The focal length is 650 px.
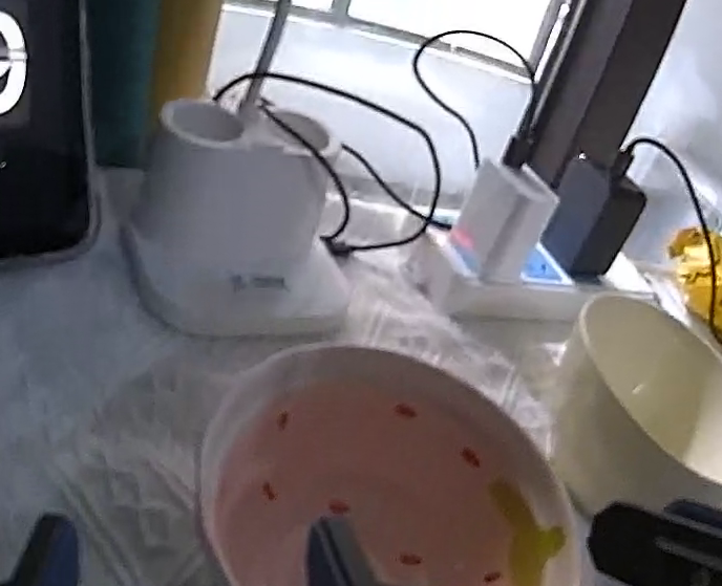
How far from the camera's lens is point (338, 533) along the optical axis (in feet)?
0.353

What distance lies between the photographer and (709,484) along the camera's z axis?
0.223 metres

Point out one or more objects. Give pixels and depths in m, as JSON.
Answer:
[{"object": "pink bowl", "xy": [381, 474], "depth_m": 0.224}, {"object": "cream bowl", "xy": [662, 412], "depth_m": 0.320}]

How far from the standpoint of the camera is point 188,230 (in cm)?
28.6

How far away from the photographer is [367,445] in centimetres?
22.2

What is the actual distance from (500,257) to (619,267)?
149 mm

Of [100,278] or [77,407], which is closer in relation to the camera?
[77,407]

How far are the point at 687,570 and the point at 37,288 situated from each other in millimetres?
260

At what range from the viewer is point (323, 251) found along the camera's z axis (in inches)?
13.35

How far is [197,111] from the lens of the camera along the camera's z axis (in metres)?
0.290

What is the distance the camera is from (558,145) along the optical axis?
21.49 inches

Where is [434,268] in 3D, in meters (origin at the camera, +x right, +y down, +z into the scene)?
(0.042, -0.014, 0.363)

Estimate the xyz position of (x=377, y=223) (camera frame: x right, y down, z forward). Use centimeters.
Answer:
(1.1, -4.2, 39.2)

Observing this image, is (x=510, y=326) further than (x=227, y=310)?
Yes

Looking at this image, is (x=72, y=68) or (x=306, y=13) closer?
(x=72, y=68)

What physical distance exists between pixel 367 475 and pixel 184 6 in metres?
0.234

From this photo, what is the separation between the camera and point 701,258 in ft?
1.426

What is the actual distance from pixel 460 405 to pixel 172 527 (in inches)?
4.18
